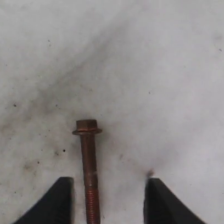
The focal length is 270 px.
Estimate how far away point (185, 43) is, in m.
0.200
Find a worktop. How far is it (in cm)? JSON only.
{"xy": [202, 77], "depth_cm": 20.3}
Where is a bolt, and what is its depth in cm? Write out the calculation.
Location: (87, 172)
Opposite edges: (85, 213), (87, 119)
Apparent size = √((87 − 85)² + (213 − 119)²) = 94 px
Actual size ≈ 6.1 cm
Depth = focal length × actual size ÷ apparent size = 270 × 6.1 ÷ 94 = 17.5 cm
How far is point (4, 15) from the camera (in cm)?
17.2
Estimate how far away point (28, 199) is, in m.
0.173
